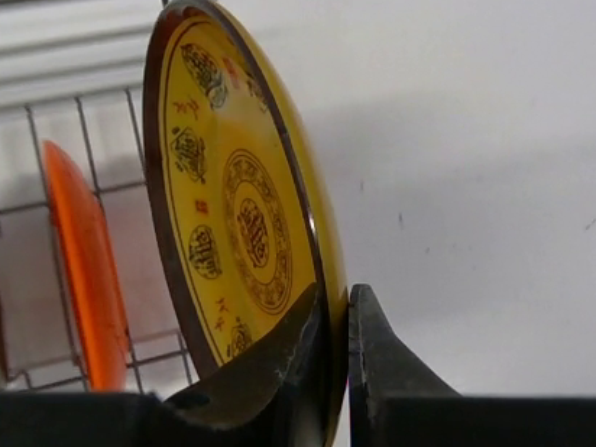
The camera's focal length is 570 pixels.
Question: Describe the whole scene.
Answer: A yellow plate with dark and red decorations is tilted on its edge between the dark gripper fingers at the bottom. To its left, an orange, plate-like object stands in a wire rack. The right side is a plain, pale surface.

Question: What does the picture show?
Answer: A gripper at a decorated yellow plate, beside a wire rack that holds an orange item.

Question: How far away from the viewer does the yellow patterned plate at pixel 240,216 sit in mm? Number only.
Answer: 209

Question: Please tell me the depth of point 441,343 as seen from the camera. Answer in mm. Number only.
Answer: 395

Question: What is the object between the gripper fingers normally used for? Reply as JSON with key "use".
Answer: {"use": "serving or holding food"}

